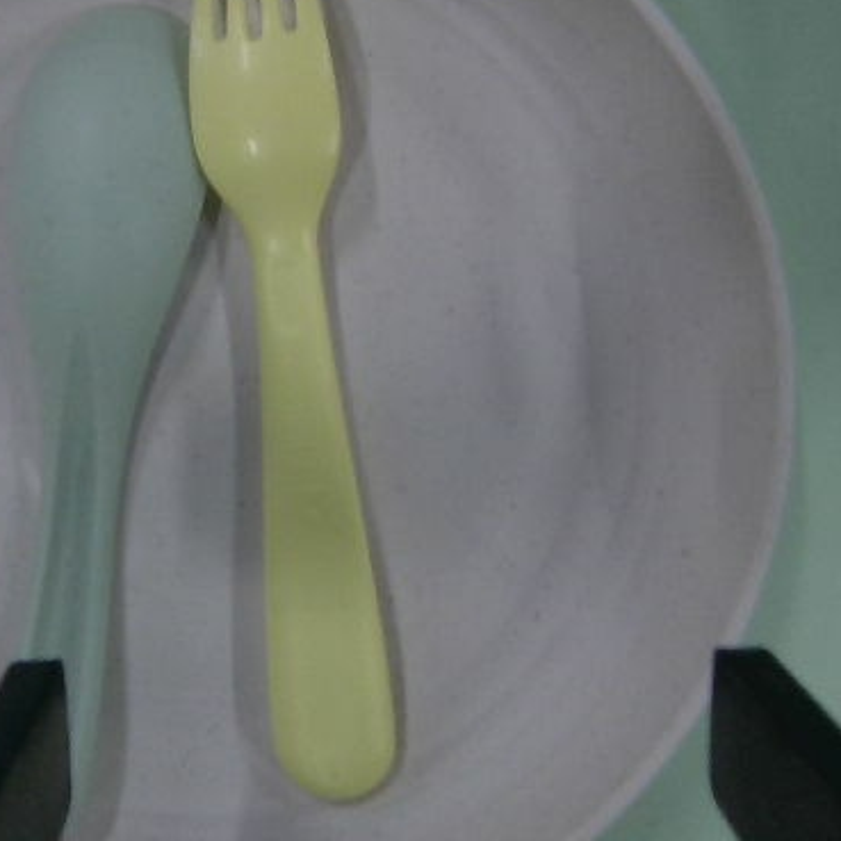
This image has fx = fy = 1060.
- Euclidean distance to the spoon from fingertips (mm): 96
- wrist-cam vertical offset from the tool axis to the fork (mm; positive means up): +93
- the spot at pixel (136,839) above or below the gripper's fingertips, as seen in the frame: below
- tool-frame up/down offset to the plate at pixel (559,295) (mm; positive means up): +54
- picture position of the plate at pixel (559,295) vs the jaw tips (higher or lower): higher
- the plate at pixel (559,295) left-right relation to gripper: right
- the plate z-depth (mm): 202
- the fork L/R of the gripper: left
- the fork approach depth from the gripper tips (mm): 38
